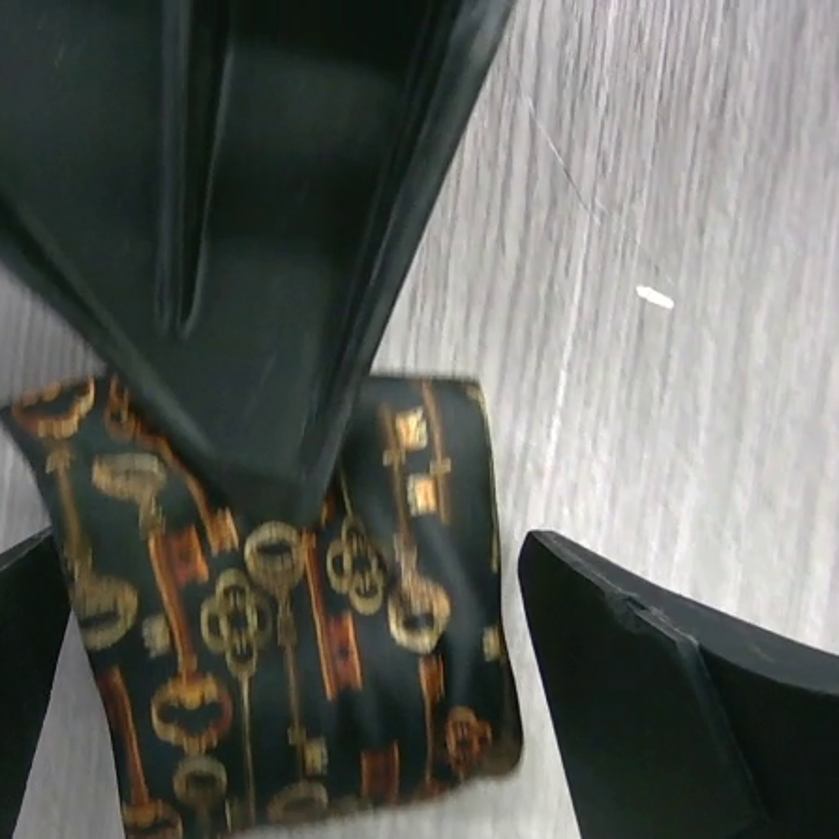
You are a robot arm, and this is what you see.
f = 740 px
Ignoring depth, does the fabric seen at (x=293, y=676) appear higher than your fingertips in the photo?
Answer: no
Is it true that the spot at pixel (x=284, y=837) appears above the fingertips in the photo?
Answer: no
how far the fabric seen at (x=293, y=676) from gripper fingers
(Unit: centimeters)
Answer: 4 cm
